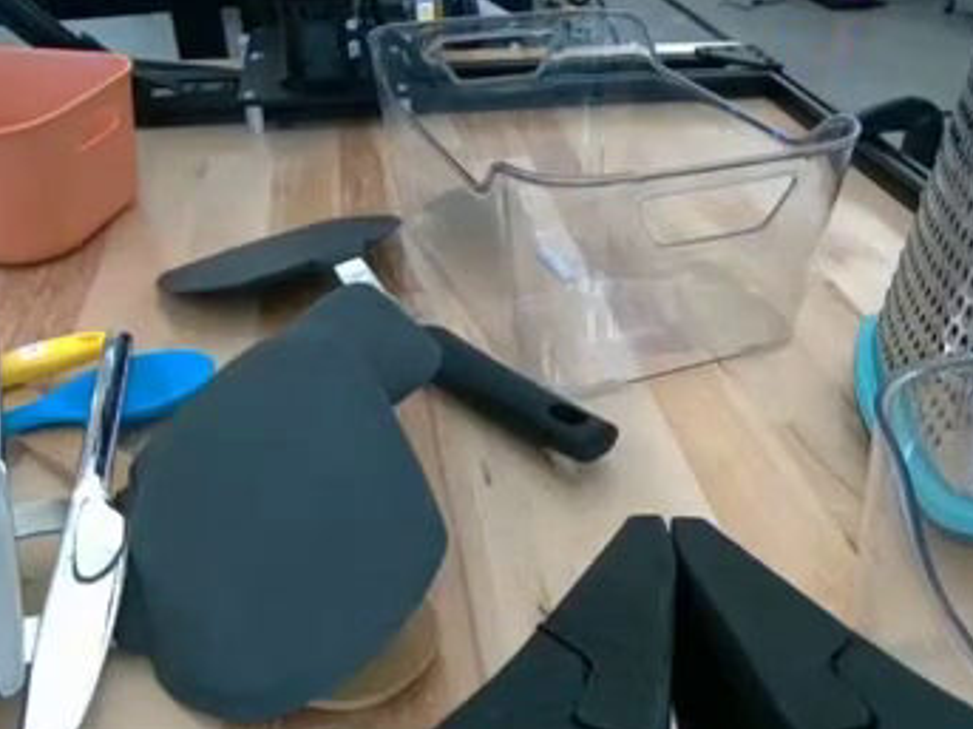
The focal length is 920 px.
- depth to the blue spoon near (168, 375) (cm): 39.0
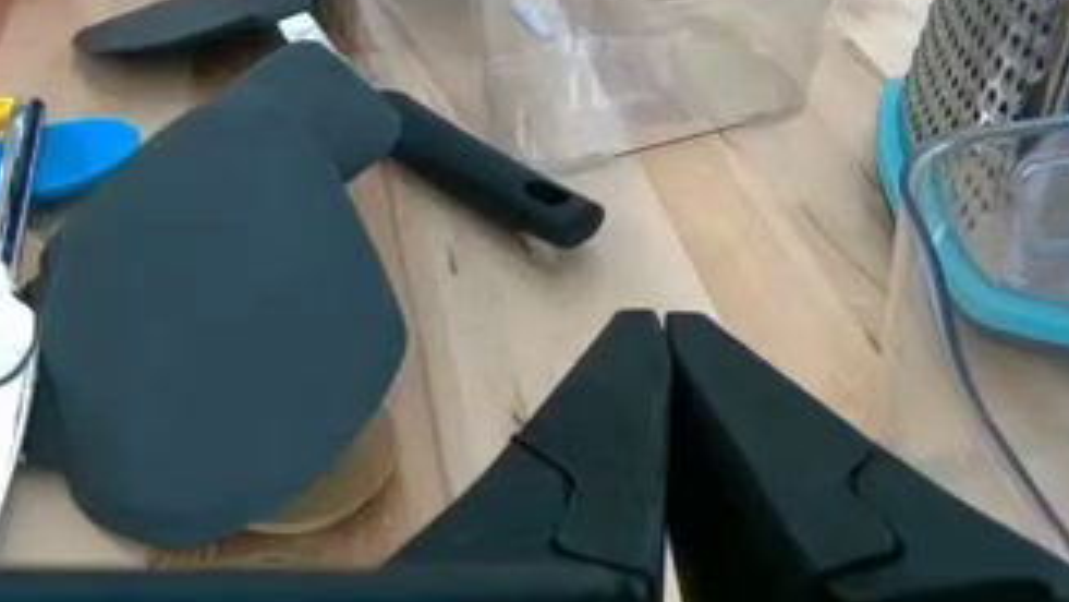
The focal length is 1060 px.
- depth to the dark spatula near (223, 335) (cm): 27.8
